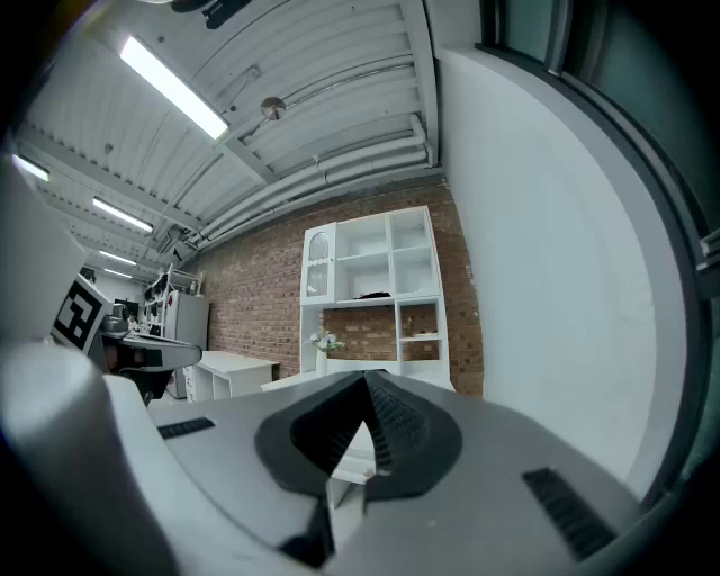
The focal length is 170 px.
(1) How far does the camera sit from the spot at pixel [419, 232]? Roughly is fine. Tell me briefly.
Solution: The spot at pixel [419, 232] appears at a camera distance of 131 centimetres.
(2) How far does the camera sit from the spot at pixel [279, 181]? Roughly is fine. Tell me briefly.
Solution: The spot at pixel [279, 181] appears at a camera distance of 147 centimetres.
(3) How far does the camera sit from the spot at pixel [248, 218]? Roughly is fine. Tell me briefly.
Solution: The spot at pixel [248, 218] appears at a camera distance of 192 centimetres.
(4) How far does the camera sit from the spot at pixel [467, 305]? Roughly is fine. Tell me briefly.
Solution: The spot at pixel [467, 305] appears at a camera distance of 114 centimetres.
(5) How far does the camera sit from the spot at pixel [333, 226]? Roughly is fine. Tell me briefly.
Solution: The spot at pixel [333, 226] appears at a camera distance of 127 centimetres.
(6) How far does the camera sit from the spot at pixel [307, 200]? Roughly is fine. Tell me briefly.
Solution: The spot at pixel [307, 200] appears at a camera distance of 183 centimetres.
